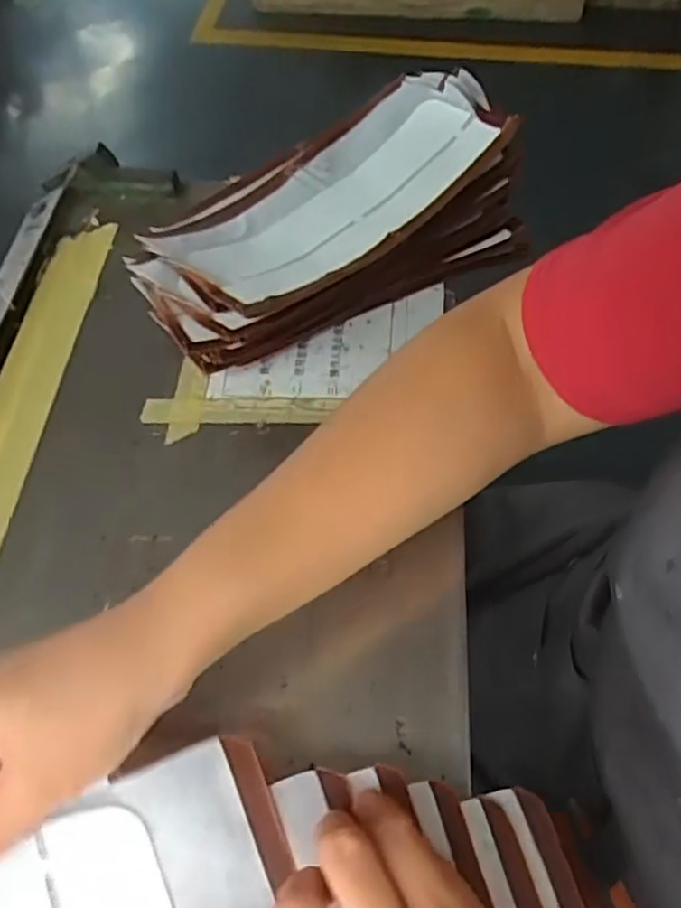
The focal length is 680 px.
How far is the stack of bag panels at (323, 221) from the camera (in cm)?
43.5
